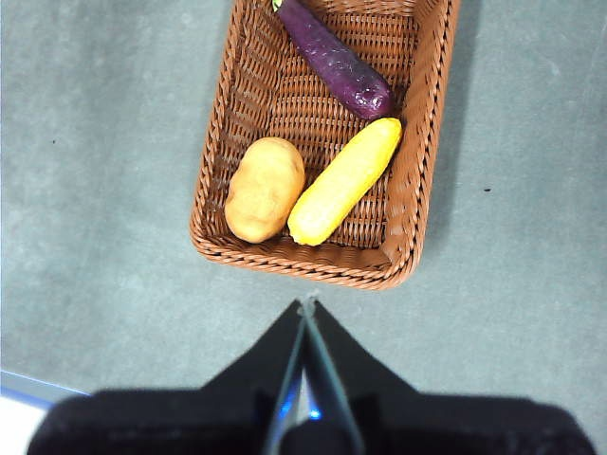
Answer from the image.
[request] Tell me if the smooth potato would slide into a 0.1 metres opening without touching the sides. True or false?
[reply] true
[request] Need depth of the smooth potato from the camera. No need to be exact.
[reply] 0.35 metres
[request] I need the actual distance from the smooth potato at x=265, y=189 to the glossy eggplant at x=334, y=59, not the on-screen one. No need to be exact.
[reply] 0.13 metres
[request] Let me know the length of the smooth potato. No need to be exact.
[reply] 0.09 metres
